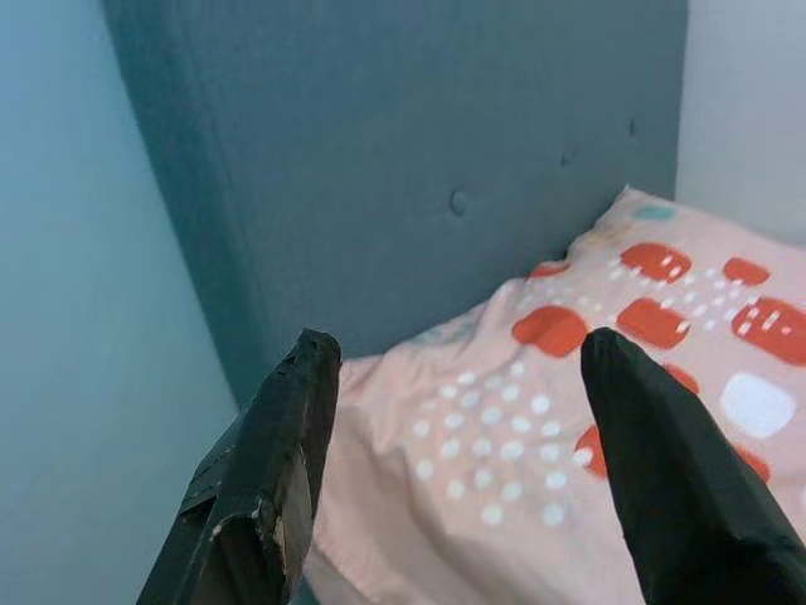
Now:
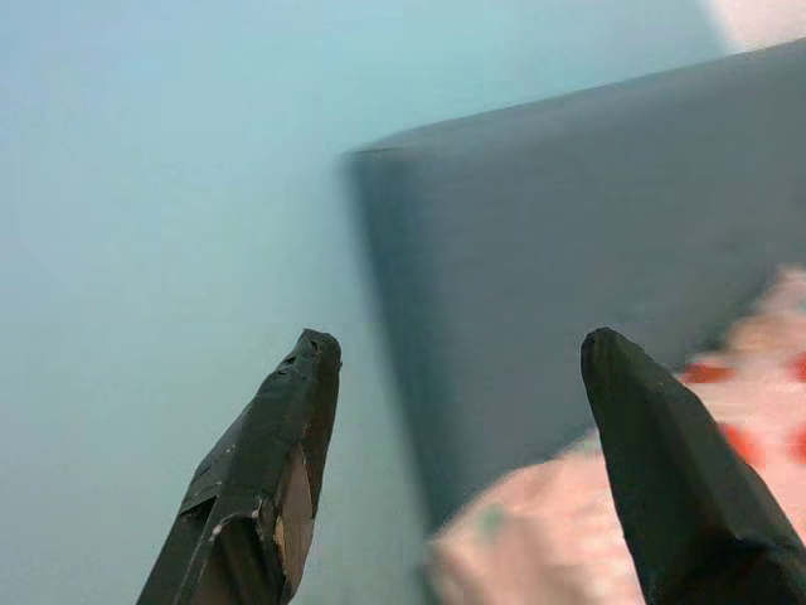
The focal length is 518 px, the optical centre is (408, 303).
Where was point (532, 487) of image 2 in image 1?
[363, 376]
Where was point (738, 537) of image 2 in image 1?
on the gripper
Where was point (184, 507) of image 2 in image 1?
on the gripper
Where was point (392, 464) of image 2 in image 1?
[203, 369]
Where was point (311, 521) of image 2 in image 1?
on the gripper
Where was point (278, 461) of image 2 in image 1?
on the gripper
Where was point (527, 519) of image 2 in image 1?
[351, 410]
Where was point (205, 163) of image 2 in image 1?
out of view
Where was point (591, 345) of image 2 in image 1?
on the gripper
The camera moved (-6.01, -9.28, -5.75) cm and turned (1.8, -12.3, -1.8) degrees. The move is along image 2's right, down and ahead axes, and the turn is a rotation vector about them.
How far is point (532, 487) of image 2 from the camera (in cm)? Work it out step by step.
Same point in image 1: (363, 376)
Lens distortion: small
Corrected for the turn = (363, 376) rotated by (-1.8, 12.3, 1.8) degrees = (472, 393)
Disparity in y = 393 - 487 = -94 px
Pixels from centre = 393 - 303 = 90 px
Depth = (focal length * move down - pixels from centre * move ahead) / disparity = (518 * (-9.28) - 90 * (-5.75)) / (-94) = (-4807.04 - (-517.5)) / (-94) = -4289.54 / (-94) = 45.6 cm
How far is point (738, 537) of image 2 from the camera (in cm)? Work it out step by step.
Same point in image 1: it moves with the camera, so can't triangulate
Estimated depth ~ 6.1 cm
